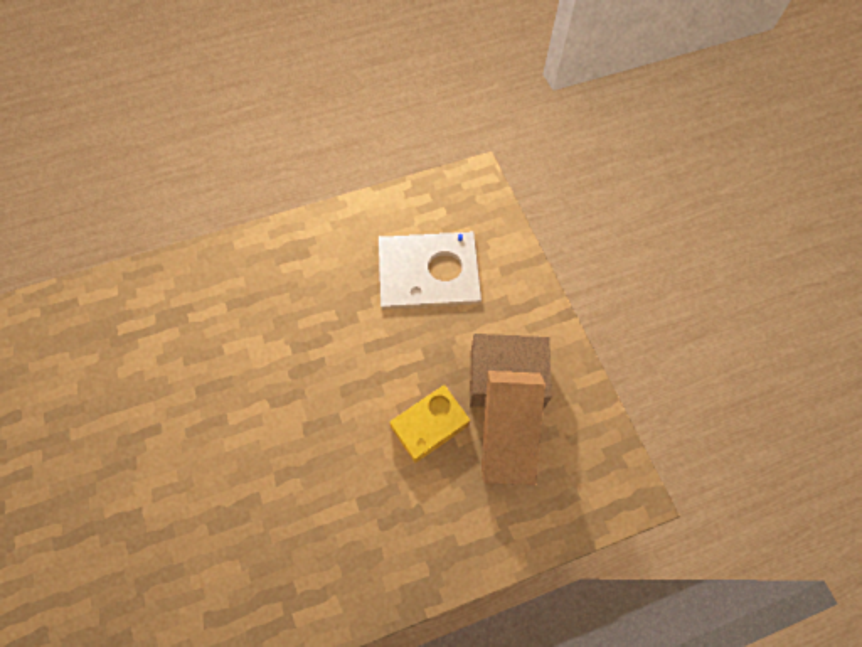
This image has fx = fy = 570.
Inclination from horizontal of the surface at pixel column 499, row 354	0 degrees
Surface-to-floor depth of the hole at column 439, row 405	1.3 centimeters
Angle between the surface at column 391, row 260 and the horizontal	0 degrees
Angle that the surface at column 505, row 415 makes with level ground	37 degrees
